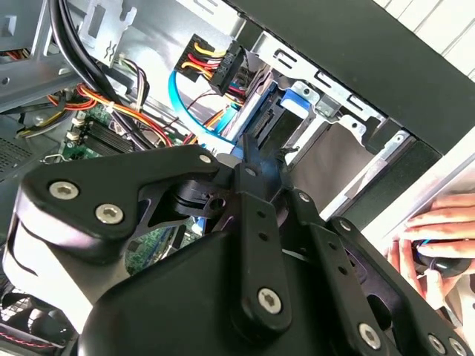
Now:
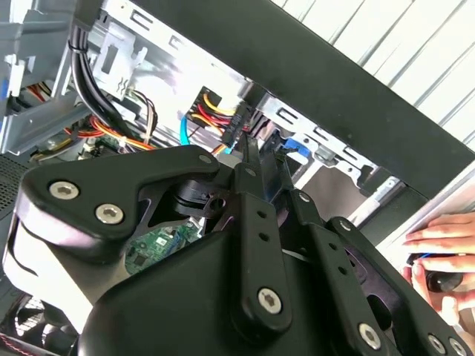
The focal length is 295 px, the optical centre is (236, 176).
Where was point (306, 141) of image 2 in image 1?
[307, 91]
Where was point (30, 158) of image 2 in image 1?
[16, 134]
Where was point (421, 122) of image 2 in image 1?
[434, 62]
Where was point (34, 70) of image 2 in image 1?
[16, 33]
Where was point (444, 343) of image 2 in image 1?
on the gripper
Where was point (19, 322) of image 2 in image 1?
[4, 308]
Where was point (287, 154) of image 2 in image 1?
[286, 108]
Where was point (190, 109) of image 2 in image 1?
[180, 60]
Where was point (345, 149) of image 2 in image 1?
[349, 98]
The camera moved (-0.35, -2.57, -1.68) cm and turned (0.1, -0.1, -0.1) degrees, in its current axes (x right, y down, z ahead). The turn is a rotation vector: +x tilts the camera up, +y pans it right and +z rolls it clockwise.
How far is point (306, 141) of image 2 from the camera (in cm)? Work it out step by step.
Match in image 1: (307, 91)
Lens distortion: small
With the camera's turn undone = (307, 91) rotated by (-0.1, 0.1, 0.1) degrees = (308, 92)
Shift in y = 92 − 141 = -49 px
Pixels from centre = 92 − 176 = -84 px
Depth = (focal length × move down − pixels from centre × move ahead) ÷ shift = (295 × (-2.57) − (-84) × (-1.68)) ÷ (-49) = (-758.15 − 141.12) ÷ (-49) = -899.27 ÷ (-49) = 18.4 cm
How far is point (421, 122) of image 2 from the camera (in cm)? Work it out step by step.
Match in image 1: (434, 62)
Lens distortion: small
With the camera's turn undone = (434, 62) rotated by (-0.1, 0.1, 0.1) degrees = (435, 63)
Shift in y = 63 − 122 = -59 px
Pixels from centre = 63 − 176 = -113 px
Depth = (focal length × move down − pixels from centre × move ahead) ÷ shift = (295 × (-2.57) − (-113) × (-1.68)) ÷ (-59) = (-758.15 − 189.84) ÷ (-59) = -947.99 ÷ (-59) = 16.1 cm
